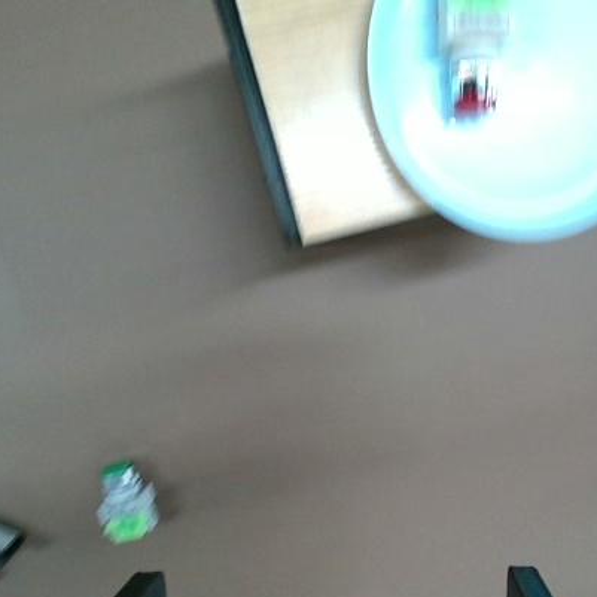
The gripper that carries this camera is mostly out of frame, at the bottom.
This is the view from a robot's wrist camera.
Query: how far left or right do the fingers have to go to be in line with the pale blue plate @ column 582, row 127
In cm, please. Round it. Don't use digits.
Result: right thirteen centimetres
Query: up/down in my cam frame to face the pale blue plate
Result: up
Query: what depth is the pale blue plate at
In cm, please. Round it. Don't use digits.
Result: thirty-four centimetres
